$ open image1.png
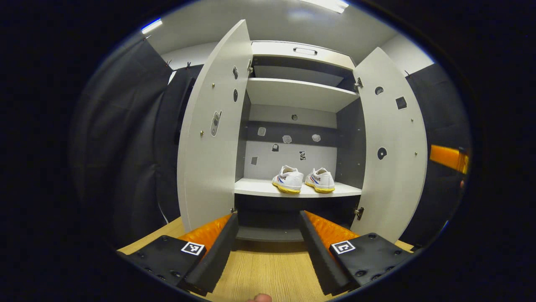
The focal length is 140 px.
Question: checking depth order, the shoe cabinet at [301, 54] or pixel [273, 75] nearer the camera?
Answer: the shoe cabinet at [301, 54]

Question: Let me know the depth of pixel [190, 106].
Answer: ~157 mm

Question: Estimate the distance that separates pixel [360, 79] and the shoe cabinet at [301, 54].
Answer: ~281 mm

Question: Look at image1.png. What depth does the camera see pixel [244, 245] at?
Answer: ~470 mm

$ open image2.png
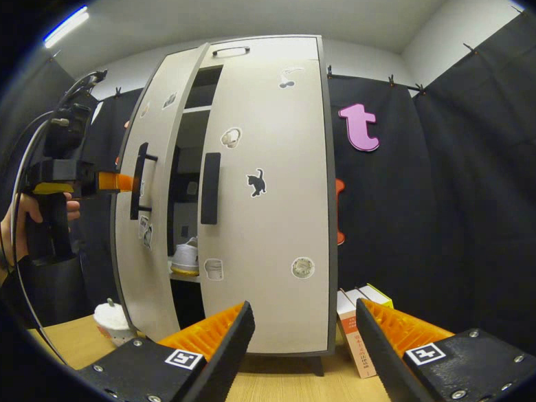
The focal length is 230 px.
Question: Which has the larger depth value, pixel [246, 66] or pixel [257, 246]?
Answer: pixel [246, 66]

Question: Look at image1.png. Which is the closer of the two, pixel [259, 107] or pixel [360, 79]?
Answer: pixel [360, 79]

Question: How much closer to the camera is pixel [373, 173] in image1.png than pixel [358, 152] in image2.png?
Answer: 548 mm

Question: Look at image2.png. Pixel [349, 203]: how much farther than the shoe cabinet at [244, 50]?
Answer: ~341 mm

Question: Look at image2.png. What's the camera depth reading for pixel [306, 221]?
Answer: ~436 mm

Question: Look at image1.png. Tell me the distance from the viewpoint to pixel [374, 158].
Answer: ~355 mm

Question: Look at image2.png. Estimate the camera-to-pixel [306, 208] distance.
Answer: ~439 mm

